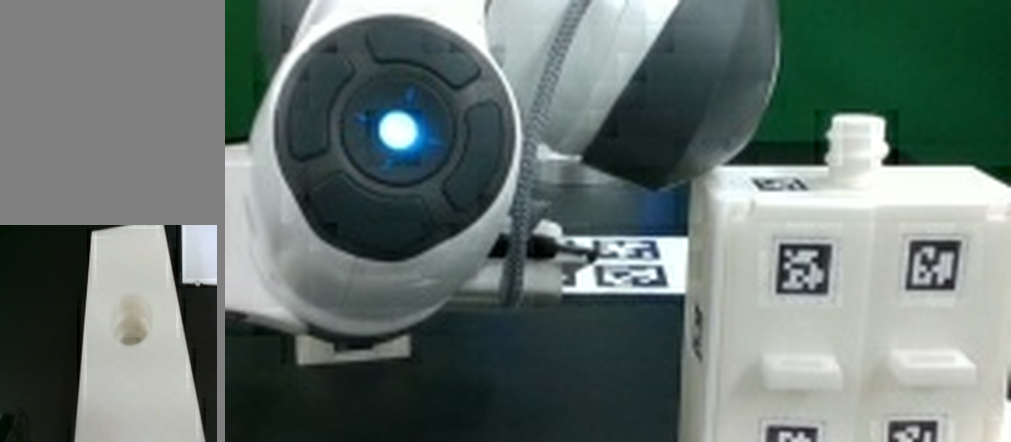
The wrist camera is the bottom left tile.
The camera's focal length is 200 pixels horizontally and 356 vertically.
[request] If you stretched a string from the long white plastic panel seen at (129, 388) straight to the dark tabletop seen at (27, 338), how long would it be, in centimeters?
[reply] Looks like 10.5 cm.
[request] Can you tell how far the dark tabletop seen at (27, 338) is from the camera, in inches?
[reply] Estimated at 6.6 in.
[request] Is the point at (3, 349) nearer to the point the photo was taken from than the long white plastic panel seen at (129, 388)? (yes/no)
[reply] no
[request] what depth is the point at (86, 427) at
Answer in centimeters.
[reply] Maybe 9.4 cm.
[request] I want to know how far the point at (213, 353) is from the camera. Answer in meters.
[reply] I'd estimate 0.135 m.
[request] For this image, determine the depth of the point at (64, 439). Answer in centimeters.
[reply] 12.7 cm from the camera.
